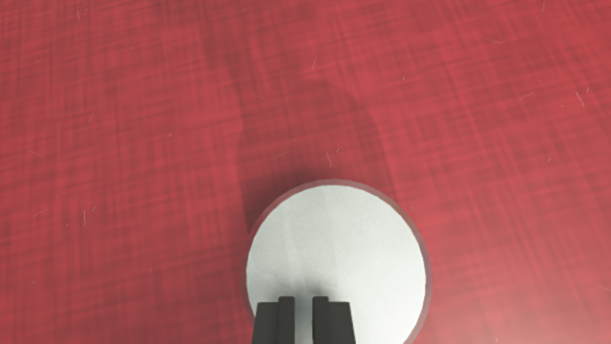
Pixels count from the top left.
### Depth to pixel (x=229, y=268), please.
A: 0.392 meters B: 0.586 meters C: 0.262 meters D: 0.176 meters
D: 0.176 meters

### What's the depth to the can near (x=340, y=260)?
A: 0.259 meters B: 0.484 meters C: 0.138 meters
C: 0.138 meters

### whats closer to the camera pixel (x=230, y=39) or pixel (x=63, y=306)
A: pixel (x=230, y=39) B: pixel (x=63, y=306)
B: pixel (x=63, y=306)

### How far away from the viewer does pixel (x=60, y=209) sit?
A: 0.193 meters B: 0.494 meters C: 0.791 meters D: 0.309 meters
A: 0.193 meters

